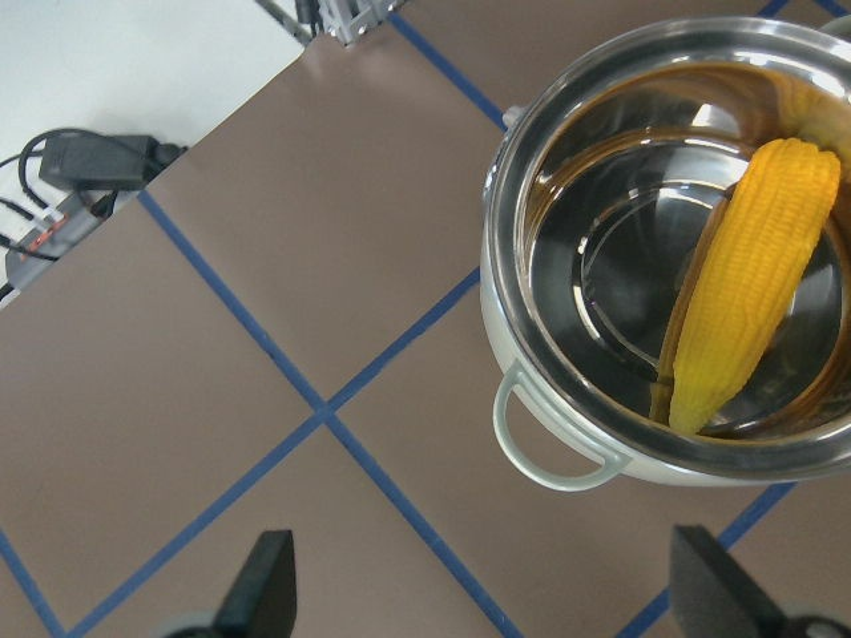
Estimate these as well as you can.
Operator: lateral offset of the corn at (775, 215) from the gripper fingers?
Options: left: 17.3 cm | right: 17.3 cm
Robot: right: 17.3 cm
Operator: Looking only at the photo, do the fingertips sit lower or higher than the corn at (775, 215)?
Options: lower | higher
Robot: lower
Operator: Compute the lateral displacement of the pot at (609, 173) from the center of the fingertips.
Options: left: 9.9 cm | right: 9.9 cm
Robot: right: 9.9 cm
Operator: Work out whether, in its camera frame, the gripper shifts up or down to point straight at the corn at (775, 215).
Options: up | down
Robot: up
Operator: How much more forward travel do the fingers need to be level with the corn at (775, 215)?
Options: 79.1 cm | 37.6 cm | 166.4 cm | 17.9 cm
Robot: 17.9 cm
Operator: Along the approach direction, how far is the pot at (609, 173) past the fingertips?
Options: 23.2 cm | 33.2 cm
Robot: 23.2 cm
